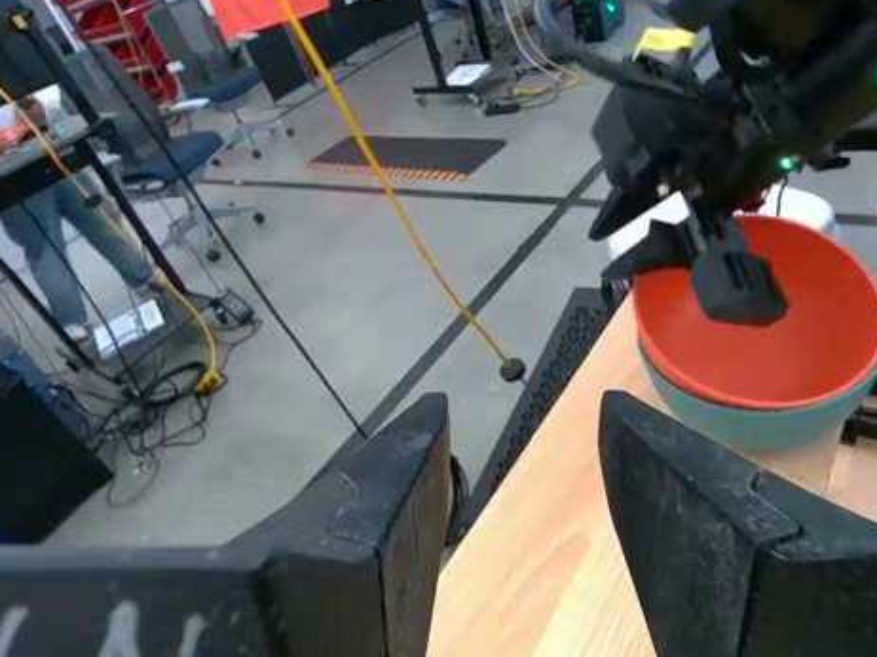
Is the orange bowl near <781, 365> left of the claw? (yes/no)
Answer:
no
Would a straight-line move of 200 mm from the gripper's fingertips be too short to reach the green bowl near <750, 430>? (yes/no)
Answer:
yes
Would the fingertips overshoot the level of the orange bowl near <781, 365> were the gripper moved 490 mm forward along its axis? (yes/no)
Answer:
yes
